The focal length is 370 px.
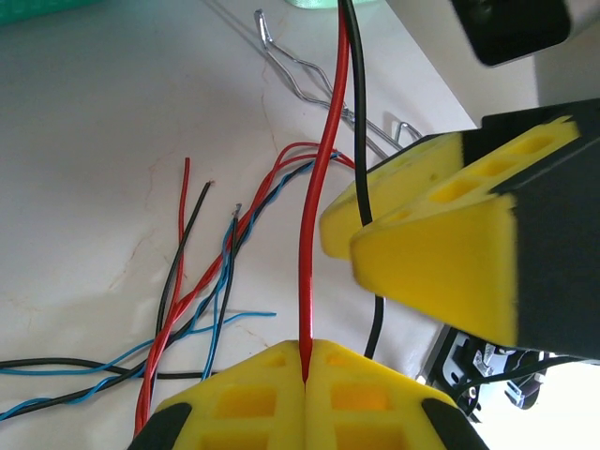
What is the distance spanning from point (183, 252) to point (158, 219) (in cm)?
2.7

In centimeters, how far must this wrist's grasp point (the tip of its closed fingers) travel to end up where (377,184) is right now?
6.6

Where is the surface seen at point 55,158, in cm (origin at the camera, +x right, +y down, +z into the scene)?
(-14.6, -3.9, 21.7)

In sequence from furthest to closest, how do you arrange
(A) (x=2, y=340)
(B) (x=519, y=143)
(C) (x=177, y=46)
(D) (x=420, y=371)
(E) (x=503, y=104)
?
(E) (x=503, y=104) → (D) (x=420, y=371) → (C) (x=177, y=46) → (A) (x=2, y=340) → (B) (x=519, y=143)

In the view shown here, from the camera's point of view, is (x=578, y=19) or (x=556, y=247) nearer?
(x=556, y=247)

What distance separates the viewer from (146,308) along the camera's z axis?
0.717 ft

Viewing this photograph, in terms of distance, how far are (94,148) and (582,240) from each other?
24.9 cm

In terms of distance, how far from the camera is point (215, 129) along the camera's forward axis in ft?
0.93

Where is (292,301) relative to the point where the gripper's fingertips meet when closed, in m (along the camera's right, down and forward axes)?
(-0.008, 0.022, 0.179)

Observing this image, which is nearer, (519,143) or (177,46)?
(519,143)

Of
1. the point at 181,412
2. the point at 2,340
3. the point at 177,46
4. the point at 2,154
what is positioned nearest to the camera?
the point at 181,412

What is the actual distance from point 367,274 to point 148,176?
0.20 meters

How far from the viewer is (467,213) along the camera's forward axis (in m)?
0.08

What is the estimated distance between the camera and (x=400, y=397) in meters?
0.07

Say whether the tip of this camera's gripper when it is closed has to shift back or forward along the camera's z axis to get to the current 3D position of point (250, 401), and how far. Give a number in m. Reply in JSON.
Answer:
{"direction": "back", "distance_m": 0.020}

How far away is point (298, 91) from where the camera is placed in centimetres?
33.9

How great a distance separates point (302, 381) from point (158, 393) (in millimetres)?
171

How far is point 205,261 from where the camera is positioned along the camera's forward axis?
9.73 inches

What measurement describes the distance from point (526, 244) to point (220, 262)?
0.20 metres

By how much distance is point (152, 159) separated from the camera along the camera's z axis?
0.25 meters

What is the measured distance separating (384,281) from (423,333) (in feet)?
0.89

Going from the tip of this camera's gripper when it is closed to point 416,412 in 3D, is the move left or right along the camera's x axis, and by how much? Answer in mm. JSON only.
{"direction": "right", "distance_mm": 18}

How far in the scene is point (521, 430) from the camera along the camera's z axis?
366mm

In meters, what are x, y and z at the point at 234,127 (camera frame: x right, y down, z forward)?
(-0.052, -0.077, 0.293)

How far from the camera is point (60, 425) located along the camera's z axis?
182 mm

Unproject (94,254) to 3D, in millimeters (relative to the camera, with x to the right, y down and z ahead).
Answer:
(-120, 17, 213)

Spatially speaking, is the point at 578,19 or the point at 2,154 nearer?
the point at 578,19
